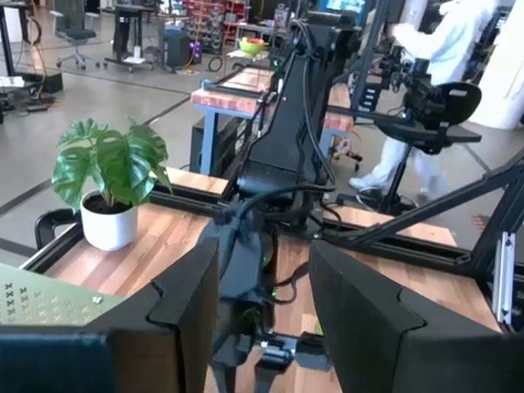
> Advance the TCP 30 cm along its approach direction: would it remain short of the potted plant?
yes
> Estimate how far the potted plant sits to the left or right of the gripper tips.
left: 17.8 cm
